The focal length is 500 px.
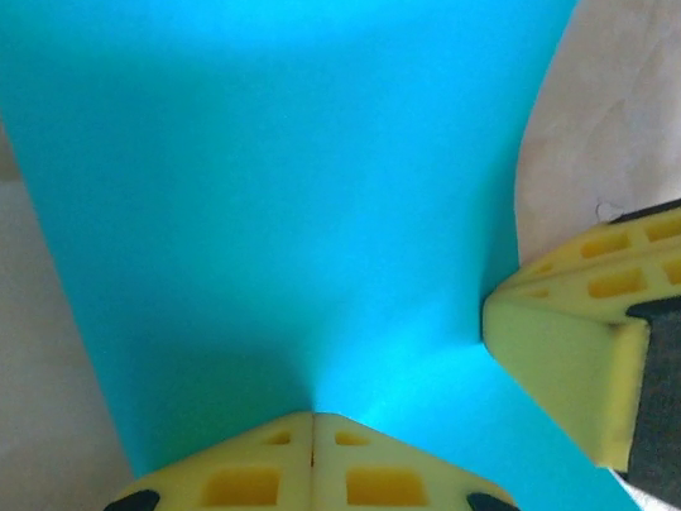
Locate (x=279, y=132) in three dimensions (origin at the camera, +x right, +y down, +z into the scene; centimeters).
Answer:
(-0.9, -1.9, 7.5)

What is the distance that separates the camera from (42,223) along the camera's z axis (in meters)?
0.059

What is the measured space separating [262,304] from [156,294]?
0.058 feet

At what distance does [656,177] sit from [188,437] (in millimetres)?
159

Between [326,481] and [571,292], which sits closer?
[326,481]

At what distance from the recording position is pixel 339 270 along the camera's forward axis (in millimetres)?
89

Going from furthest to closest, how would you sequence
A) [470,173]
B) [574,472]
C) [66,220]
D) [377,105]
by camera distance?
[574,472]
[470,173]
[377,105]
[66,220]

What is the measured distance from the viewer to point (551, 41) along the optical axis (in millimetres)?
114

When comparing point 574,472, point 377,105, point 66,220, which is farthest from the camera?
point 574,472

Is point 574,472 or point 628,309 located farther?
point 574,472

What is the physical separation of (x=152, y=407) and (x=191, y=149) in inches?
1.51

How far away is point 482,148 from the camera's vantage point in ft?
0.349

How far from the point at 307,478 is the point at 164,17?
0.063m

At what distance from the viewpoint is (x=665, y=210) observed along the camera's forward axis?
11.7 cm

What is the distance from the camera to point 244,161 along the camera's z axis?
0.072 meters

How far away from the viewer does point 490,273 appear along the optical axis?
4.70 inches

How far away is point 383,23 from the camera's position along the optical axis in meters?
0.082

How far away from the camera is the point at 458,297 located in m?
0.113

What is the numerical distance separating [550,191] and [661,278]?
0.130 feet

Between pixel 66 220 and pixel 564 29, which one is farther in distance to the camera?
pixel 564 29

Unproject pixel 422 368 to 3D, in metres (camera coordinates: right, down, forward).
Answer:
(0.018, 0.025, 0.110)

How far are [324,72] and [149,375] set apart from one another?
5.3cm

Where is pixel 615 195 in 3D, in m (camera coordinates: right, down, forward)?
(0.080, -0.017, 0.149)
